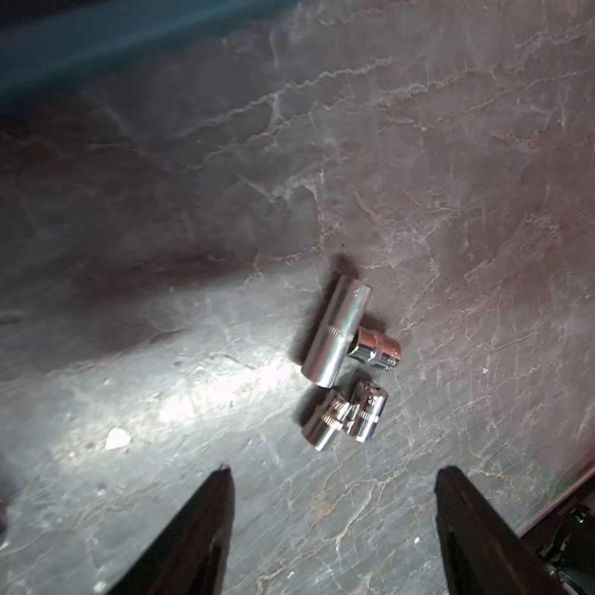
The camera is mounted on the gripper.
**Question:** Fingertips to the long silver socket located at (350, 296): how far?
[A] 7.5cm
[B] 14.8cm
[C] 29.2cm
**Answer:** A

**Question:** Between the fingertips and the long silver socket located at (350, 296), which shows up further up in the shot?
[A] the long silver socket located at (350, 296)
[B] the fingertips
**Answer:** A

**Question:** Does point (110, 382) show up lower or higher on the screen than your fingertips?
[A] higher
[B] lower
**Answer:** A

